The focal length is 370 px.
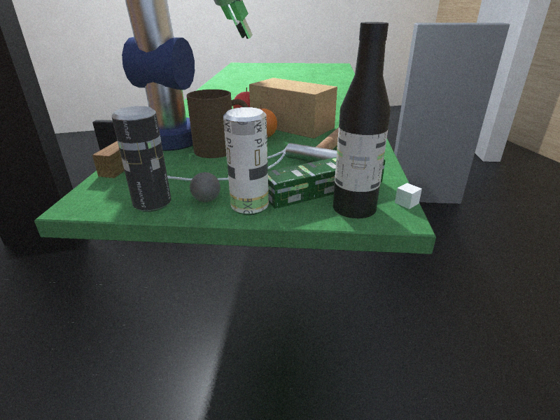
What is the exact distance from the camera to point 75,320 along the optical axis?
133.8 cm

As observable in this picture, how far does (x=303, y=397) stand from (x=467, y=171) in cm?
148.4

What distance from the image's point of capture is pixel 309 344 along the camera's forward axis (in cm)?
124.2

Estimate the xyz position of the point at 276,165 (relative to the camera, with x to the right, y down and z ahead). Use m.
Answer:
(-0.007, -0.078, 0.647)

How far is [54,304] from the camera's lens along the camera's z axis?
4.622 feet

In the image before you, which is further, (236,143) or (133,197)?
(133,197)

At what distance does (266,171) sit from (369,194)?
0.136m

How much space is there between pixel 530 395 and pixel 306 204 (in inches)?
41.03

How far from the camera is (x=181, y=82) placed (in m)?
0.673

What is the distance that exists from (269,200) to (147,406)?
2.831 feet

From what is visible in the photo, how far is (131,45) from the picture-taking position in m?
0.649

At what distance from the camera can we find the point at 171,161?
66.7 cm

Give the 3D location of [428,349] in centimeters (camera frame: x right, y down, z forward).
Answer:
(48.8, 46.1, 121.9)

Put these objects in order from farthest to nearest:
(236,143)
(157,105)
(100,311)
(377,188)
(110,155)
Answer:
(100,311) → (157,105) → (110,155) → (377,188) → (236,143)

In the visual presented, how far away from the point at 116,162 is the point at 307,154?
1.049 feet

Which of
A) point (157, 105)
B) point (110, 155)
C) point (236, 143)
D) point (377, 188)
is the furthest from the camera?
point (157, 105)

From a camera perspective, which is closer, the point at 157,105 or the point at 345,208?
the point at 345,208

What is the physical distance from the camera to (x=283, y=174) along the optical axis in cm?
52.2

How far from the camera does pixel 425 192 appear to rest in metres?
2.039

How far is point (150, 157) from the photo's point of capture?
47.3cm

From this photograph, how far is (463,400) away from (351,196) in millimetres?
927

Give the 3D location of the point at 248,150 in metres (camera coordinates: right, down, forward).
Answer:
(-0.038, -0.073, 0.451)

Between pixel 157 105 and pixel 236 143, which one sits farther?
pixel 157 105
